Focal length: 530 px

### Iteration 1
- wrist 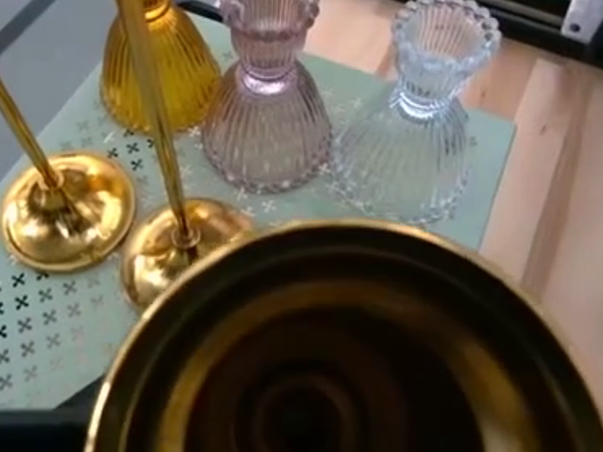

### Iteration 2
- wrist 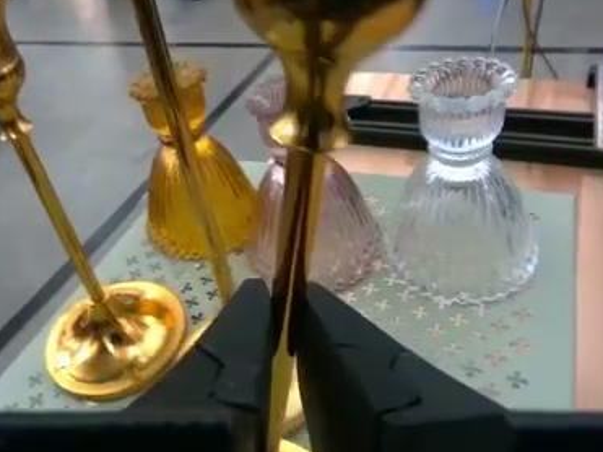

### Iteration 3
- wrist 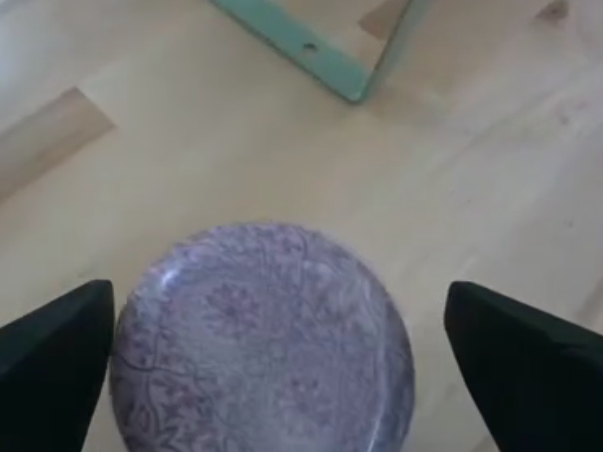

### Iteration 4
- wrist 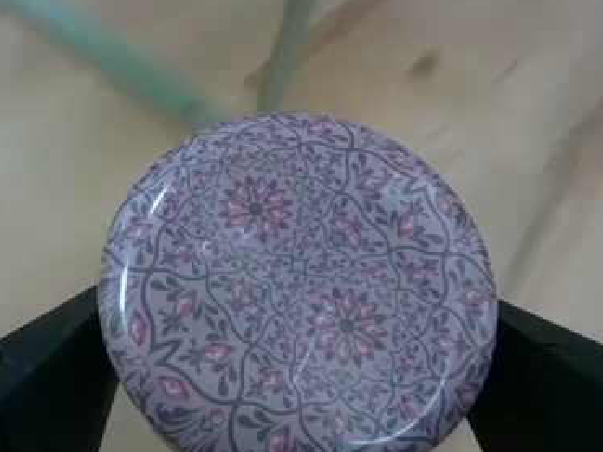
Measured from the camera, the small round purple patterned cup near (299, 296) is three inches away.
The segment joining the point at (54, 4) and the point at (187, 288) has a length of seven inches.
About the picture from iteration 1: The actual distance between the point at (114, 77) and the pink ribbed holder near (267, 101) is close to three inches.
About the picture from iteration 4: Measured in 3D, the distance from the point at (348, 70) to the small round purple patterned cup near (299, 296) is seven inches.
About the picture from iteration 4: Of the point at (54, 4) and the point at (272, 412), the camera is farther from the point at (54, 4).
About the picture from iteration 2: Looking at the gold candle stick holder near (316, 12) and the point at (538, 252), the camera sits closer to the gold candle stick holder near (316, 12).
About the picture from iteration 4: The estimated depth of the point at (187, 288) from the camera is three inches.
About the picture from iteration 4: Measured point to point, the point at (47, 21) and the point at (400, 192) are seven inches apart.
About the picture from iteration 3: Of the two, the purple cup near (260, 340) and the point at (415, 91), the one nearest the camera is the purple cup near (260, 340).
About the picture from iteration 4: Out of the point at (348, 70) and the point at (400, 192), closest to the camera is the point at (400, 192).
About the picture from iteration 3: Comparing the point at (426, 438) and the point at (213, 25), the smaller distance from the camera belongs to the point at (426, 438).
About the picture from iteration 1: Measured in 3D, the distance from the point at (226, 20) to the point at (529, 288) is thirteen inches.
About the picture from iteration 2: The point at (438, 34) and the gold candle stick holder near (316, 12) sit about one hundred eleven inches from each other.
